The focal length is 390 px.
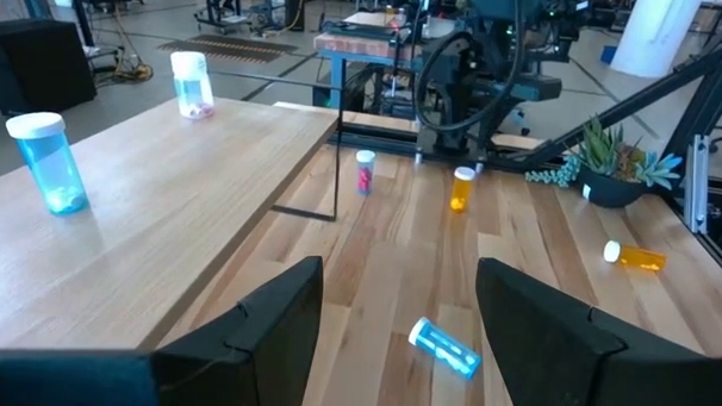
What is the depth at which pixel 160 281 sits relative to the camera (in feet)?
0.70

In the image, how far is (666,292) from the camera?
44.3 cm

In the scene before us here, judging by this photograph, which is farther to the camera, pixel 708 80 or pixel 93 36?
pixel 93 36

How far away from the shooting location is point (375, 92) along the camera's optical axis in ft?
9.34

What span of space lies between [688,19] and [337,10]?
3852 mm

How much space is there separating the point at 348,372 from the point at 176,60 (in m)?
0.35

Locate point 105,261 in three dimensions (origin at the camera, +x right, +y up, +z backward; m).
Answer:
(-0.147, -0.034, -0.224)

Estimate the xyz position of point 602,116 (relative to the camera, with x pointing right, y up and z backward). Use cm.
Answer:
(38.1, 13.7, -59.6)

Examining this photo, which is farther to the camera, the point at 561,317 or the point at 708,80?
the point at 708,80

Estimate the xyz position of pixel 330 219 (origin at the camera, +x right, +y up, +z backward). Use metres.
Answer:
(-0.041, -0.023, -0.528)

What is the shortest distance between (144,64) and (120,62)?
194mm

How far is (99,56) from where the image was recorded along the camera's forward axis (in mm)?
3532

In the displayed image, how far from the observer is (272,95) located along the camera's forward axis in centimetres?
322.7

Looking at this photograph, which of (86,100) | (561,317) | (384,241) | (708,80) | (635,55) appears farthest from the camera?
(635,55)

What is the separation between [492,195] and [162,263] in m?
0.51

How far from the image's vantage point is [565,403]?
67 mm

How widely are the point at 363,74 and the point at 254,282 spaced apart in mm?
2349

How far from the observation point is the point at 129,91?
326.5cm

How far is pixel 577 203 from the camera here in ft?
2.00

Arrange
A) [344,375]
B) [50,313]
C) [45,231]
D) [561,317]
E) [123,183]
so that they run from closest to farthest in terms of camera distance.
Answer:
[561,317], [50,313], [45,231], [123,183], [344,375]

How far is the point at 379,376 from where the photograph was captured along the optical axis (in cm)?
33.1

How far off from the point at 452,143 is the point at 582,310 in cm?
63.4

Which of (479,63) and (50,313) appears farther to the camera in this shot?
(479,63)
